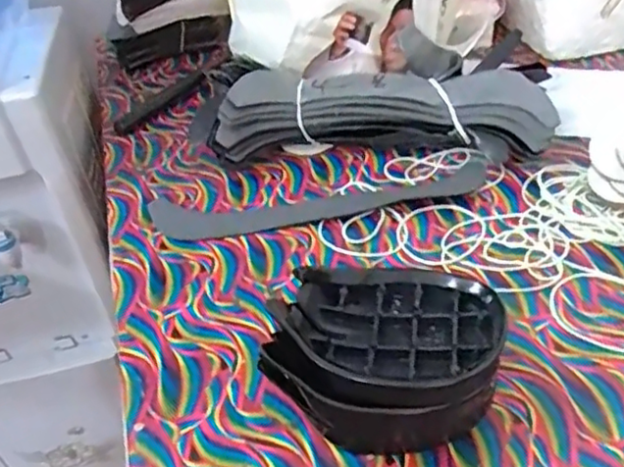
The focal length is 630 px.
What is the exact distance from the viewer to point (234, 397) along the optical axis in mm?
417

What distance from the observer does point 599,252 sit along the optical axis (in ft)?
1.607

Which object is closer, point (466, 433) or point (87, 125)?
point (466, 433)

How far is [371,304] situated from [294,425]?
91mm

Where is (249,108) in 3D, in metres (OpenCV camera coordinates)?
(-0.058, -0.116, 0.586)

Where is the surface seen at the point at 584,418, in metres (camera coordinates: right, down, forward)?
(0.164, 0.111, 0.381)

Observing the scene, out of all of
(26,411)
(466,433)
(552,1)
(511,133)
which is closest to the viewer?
(466,433)

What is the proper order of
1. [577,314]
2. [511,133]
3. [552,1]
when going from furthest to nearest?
[552,1] > [511,133] > [577,314]

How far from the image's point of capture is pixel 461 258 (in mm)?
492

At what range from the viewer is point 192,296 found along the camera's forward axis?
49.0cm

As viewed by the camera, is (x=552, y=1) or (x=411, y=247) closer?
(x=411, y=247)

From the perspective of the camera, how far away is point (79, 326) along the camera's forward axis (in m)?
0.823

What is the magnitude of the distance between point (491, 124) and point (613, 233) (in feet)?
0.487

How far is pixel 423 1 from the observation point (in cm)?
58.7

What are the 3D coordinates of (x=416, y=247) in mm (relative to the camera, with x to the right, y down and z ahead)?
(85, 12, 513)

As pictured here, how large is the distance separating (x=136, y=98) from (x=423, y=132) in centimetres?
37.2

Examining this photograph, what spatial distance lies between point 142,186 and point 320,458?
13.32 inches

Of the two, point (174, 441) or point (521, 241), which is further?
point (521, 241)

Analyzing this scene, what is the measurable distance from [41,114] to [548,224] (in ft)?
1.556

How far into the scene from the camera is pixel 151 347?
456 mm

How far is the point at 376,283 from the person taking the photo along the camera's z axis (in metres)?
0.391

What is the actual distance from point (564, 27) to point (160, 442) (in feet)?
2.036

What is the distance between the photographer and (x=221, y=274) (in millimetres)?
507
